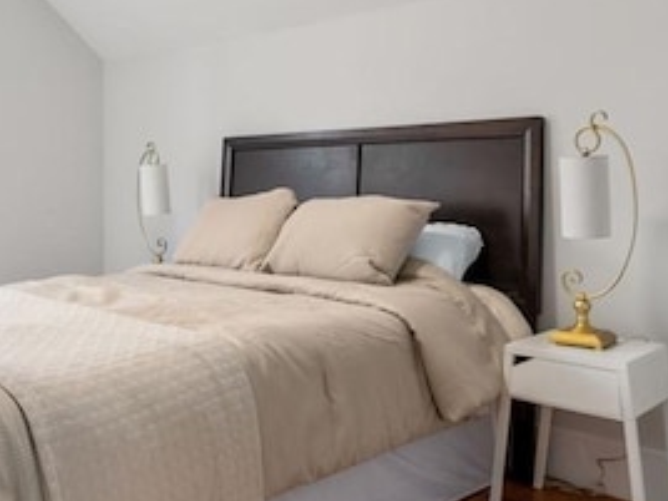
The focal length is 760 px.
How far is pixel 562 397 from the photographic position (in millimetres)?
2492

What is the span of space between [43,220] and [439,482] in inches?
112

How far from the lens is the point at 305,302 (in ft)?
8.30

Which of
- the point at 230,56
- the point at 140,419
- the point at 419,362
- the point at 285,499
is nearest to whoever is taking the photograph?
the point at 140,419

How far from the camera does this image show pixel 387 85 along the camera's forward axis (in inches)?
136

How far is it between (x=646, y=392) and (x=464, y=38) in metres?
1.54

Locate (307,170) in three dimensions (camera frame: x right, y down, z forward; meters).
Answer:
(-0.14, -0.39, 3.66)

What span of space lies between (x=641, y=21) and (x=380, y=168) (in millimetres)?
1150

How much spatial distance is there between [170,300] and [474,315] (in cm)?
103

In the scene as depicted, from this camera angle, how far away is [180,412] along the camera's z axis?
1659 mm

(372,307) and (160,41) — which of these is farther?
(160,41)

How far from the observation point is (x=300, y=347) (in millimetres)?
2054

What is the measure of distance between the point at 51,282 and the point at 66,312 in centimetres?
63

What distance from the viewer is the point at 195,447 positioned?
1.67 metres

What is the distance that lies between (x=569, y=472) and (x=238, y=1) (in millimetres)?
2553

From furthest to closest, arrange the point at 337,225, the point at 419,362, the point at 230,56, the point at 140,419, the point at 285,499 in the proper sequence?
the point at 230,56 > the point at 337,225 > the point at 419,362 > the point at 285,499 > the point at 140,419

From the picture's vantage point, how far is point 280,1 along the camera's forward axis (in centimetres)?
363

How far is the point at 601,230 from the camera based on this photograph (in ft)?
8.37

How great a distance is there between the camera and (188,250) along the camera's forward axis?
11.1ft

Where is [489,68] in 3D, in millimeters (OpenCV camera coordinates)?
(608, -738, 3158)

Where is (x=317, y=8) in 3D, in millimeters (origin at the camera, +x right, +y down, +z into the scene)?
(-87, -1151, 3585)

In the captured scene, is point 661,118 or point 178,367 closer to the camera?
point 178,367

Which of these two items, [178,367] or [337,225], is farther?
[337,225]
